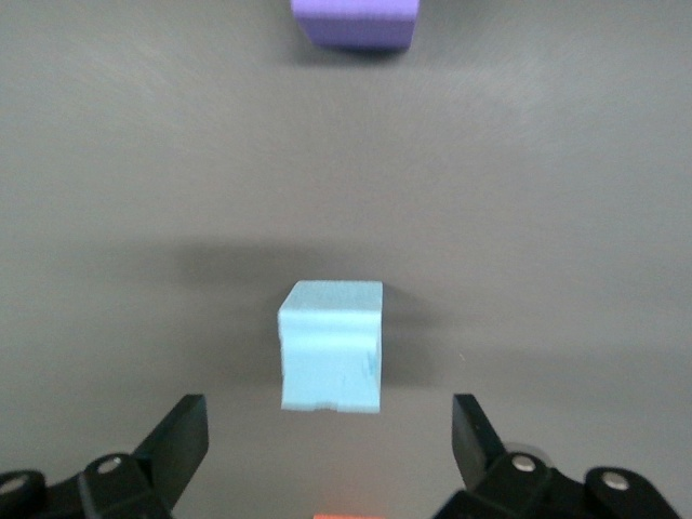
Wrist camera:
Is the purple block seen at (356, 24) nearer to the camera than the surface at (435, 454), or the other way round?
The purple block seen at (356, 24)
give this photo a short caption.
an open black gripper lines up with a pale blue block on a grey surface.
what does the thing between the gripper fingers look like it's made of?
it looks like soft foam, though it could be another light material.
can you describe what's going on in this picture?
a robot gripper with two black fingers is open over a plain grey surface. a light blue block sits just ahead of the fingers, with a purple block partly cut off at the top edge. a sliver of something orange-red also peeks in at the bottom.
